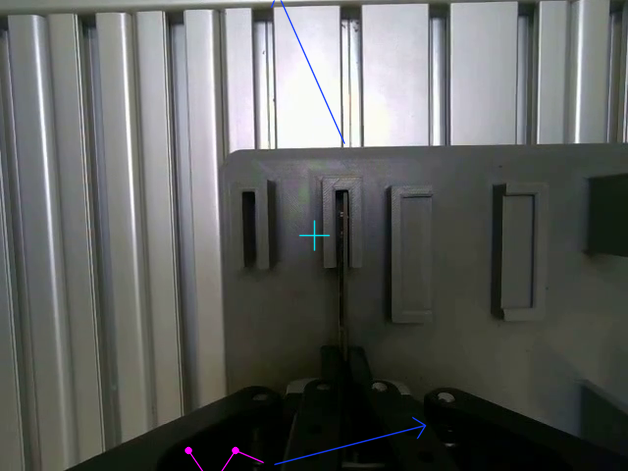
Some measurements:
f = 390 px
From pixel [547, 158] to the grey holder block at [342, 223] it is 0.094 metres.
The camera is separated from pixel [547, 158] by 0.165 metres.
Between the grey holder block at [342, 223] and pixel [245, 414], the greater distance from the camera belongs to the grey holder block at [342, 223].
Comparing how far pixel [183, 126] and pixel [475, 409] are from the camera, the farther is pixel [183, 126].
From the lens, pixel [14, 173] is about 0.179 metres away.
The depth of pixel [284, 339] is 0.172 metres.
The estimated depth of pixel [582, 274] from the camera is 0.168 metres.
